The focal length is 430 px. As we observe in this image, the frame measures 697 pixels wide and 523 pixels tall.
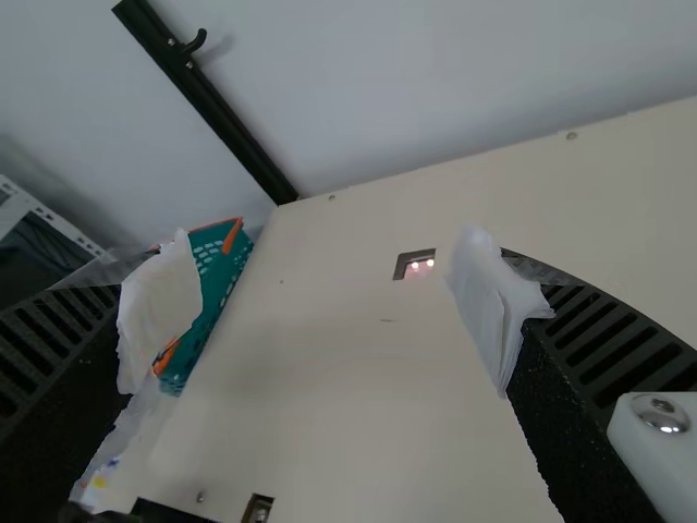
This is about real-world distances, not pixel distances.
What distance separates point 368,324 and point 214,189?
0.629m

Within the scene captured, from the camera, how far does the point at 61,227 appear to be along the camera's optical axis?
1177mm

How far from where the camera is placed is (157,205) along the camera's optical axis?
1.172 meters

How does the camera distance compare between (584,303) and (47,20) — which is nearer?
(584,303)

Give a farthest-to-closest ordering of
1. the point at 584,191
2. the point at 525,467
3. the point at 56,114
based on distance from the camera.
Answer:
the point at 56,114
the point at 584,191
the point at 525,467

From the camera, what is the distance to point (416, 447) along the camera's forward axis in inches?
18.27

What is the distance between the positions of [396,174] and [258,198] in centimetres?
36.0

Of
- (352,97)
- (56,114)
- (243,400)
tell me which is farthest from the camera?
(56,114)

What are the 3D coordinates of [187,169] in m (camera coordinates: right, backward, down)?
(-0.388, -1.023, -0.220)

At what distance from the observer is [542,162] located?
62.8cm

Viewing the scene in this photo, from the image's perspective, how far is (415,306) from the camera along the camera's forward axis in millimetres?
586

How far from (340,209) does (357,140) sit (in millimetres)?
139

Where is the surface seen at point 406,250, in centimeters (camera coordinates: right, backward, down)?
(8.9, -66.4, -1.7)

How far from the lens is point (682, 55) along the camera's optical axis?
573mm

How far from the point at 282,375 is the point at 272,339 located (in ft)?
0.251

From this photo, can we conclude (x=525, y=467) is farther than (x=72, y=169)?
No

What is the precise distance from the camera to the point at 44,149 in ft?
3.656

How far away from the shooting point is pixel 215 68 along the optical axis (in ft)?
2.583

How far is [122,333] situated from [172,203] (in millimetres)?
1151

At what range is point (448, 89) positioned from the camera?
0.701 m

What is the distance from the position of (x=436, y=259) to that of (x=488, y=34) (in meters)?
0.340

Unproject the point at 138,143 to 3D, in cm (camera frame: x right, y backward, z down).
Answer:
(-49.4, -99.6, -27.6)
